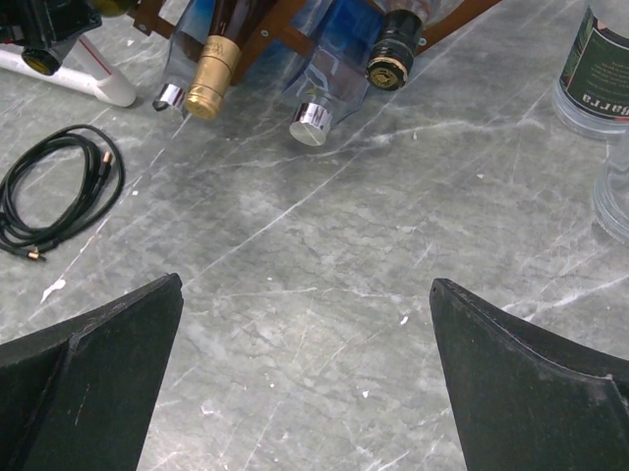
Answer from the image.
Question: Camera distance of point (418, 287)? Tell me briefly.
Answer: Around 36.7 cm.

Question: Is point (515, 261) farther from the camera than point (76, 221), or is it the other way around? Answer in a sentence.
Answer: Point (76, 221) is more distant.

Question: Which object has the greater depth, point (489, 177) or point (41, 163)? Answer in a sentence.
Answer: Point (41, 163), it's more distant.

